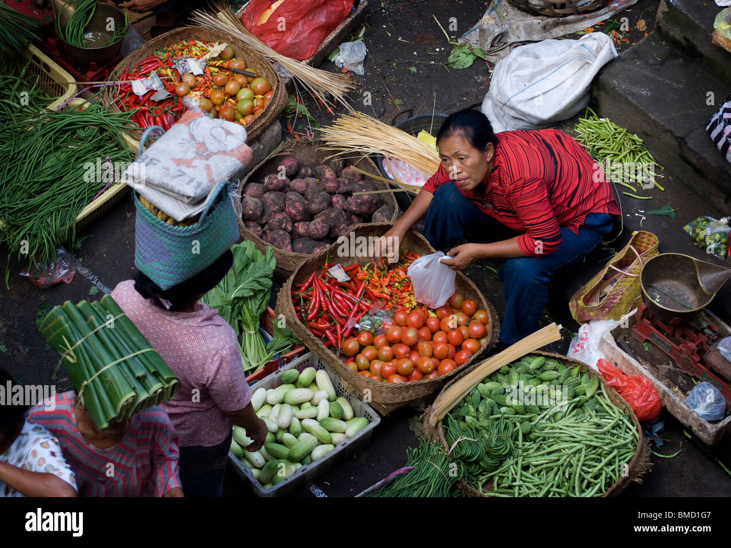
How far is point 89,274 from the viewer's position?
417cm

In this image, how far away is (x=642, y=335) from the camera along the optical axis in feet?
12.3

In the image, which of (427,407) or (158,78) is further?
(158,78)

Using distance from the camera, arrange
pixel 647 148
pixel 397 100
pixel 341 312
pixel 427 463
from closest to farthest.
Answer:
pixel 427 463
pixel 341 312
pixel 647 148
pixel 397 100

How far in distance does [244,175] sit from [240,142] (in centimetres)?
254

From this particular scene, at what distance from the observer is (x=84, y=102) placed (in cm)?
446

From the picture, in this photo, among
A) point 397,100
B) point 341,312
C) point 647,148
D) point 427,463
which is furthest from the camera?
point 397,100

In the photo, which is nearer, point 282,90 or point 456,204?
point 456,204

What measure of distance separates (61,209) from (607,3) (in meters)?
4.31

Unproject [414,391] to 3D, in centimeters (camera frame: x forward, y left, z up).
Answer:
(341, -25, -60)

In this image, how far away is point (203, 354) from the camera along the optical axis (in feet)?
6.88

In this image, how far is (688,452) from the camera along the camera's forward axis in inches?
141

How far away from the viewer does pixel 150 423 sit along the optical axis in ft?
6.63

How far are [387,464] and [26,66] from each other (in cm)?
357

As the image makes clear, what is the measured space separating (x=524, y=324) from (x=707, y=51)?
2.30m

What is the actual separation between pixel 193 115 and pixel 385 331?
1.98m

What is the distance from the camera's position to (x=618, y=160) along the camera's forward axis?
4.37 meters

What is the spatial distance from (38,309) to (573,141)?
10.6 feet

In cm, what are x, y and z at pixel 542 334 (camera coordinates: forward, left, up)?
(347, -92, -31)

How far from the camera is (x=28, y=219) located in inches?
157

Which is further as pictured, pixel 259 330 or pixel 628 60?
pixel 628 60

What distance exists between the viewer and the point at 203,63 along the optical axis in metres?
4.70

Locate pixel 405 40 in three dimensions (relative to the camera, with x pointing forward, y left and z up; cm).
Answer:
(561, -34, 196)
